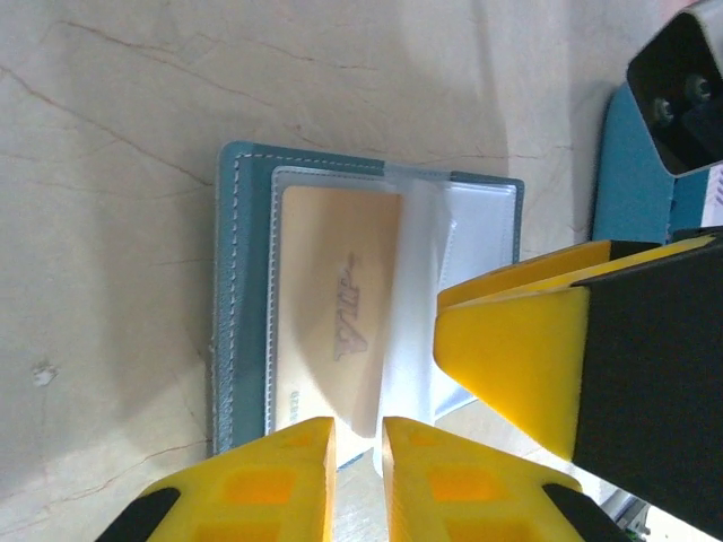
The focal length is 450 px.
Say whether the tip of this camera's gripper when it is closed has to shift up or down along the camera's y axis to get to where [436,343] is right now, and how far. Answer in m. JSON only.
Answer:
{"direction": "up", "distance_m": 0.017}

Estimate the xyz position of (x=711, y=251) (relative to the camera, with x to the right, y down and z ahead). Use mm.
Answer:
(63, -4, 78)

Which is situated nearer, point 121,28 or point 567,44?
point 121,28

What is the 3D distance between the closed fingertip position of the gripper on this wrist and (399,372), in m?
0.064

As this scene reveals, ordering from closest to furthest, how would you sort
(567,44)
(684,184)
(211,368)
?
(211,368)
(567,44)
(684,184)

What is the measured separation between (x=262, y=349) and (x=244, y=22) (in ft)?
0.278

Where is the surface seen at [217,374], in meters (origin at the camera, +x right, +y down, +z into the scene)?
(-0.035, 0.026, 0.112)

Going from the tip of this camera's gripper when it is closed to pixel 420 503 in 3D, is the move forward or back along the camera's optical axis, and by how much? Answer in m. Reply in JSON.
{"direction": "back", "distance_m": 0.034}

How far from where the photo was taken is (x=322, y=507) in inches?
2.51

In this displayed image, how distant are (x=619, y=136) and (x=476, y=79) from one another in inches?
5.46

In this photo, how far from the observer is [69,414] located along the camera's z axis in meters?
0.098

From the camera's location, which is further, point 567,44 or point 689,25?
point 567,44

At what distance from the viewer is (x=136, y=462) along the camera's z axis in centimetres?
10.9

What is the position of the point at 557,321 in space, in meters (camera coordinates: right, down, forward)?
(0.039, 0.010, 0.086)

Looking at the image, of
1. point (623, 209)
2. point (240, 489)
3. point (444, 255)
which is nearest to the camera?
point (240, 489)

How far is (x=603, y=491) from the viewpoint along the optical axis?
39.9cm

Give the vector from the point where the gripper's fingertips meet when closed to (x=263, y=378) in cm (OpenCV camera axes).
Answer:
(-2.5, -0.7, 2.5)

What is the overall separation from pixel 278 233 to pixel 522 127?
154 millimetres

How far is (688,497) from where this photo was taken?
80 mm

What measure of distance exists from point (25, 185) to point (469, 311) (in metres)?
0.097

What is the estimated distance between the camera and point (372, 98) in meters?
0.146

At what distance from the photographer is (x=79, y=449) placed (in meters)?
0.100

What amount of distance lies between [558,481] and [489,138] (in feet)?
0.534

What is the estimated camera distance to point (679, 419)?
8.0cm

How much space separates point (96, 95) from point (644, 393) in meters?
0.124

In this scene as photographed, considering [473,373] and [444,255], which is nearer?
[473,373]

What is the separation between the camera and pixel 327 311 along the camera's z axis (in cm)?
13.0
